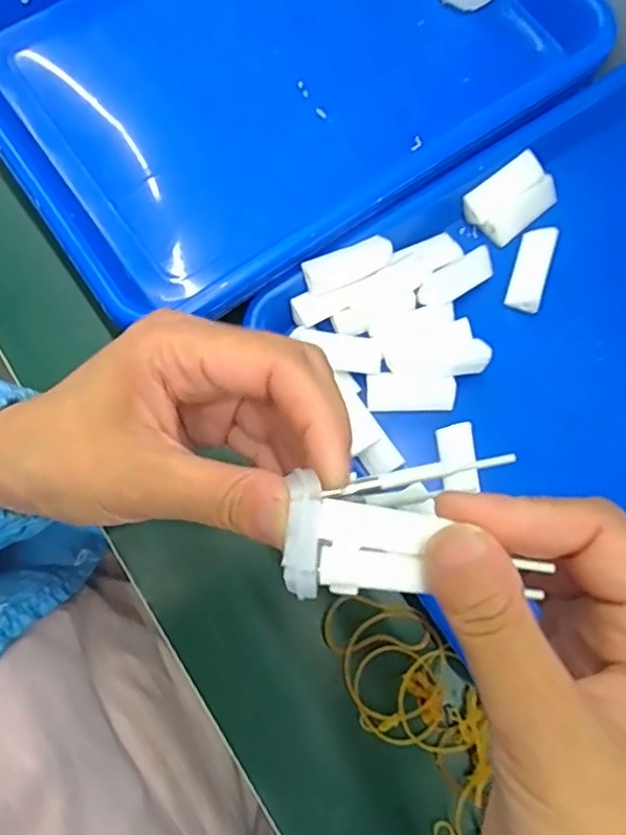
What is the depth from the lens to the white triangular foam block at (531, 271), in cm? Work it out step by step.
Opposite edges: (544, 227), (521, 312)
Actual size across the line of sight ≈ 4.9 cm
Size in the image = √((544 - 521)² + (312 - 227)²) = 88 px
Focal length ≈ 610 px
Distance = focal length × actual size / size in the image = 610 × 4.9 / 88 = 34.0 cm
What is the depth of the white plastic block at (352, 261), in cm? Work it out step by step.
Opposite edges: (305, 281), (393, 249)
Actual size across the line of sight ≈ 5.0 cm
Size in the image = √((393 - 305)² + (281 - 249)²) = 94 px
Distance = focal length × actual size / size in the image = 610 × 5.0 / 94 = 32.4 cm
